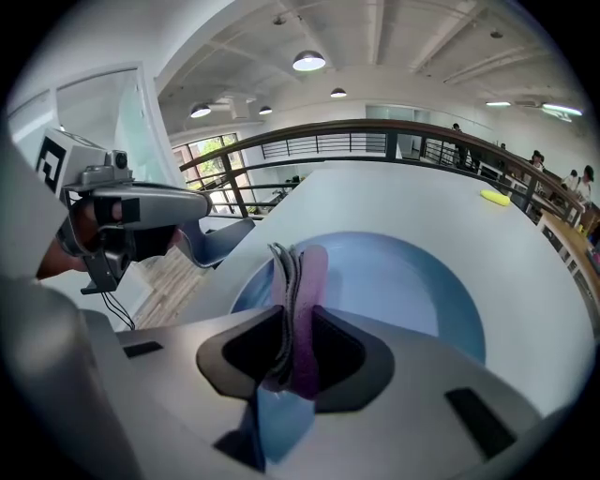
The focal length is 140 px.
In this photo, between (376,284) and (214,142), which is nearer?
(376,284)

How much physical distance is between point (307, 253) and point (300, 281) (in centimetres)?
2.7

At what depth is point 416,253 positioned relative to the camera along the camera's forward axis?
5.87 inches

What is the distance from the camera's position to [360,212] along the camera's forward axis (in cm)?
29.2

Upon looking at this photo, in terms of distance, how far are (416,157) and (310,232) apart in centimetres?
803.2

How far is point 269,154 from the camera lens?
6.816 m

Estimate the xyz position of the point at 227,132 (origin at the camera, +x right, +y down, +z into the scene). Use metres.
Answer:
(-3.100, -4.486, 4.812)

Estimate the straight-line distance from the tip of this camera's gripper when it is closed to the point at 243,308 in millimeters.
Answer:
64

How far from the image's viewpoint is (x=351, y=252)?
194mm

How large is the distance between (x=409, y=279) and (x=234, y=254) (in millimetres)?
268

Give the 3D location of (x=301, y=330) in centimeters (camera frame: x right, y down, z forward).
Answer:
(0.1, 6.9, 9.5)

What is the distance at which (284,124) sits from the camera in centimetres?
534.4

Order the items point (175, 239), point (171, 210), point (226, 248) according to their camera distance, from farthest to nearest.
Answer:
point (226, 248), point (175, 239), point (171, 210)

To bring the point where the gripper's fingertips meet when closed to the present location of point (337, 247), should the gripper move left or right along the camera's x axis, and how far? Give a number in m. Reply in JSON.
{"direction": "right", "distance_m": 0.061}

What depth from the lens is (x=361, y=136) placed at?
194.85 inches

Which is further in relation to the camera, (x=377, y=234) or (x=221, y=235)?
(x=221, y=235)

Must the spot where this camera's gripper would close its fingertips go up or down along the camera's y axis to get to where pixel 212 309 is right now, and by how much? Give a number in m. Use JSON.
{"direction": "down", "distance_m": 0.042}

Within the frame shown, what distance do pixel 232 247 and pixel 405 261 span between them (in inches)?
35.30

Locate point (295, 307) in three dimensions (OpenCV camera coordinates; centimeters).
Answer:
(-0.3, 5.3, 10.2)

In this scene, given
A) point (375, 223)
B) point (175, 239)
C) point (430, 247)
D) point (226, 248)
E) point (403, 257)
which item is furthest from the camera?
point (226, 248)

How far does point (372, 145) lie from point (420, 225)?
669.7 cm

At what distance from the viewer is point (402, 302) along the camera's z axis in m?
0.134

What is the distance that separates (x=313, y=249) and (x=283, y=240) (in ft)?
0.424

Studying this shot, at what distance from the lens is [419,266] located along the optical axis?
14.5 cm

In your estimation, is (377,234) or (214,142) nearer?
(377,234)

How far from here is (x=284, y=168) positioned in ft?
22.247

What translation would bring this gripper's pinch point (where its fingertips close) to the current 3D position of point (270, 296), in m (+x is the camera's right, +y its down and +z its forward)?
(-0.027, 0.015, 0.047)
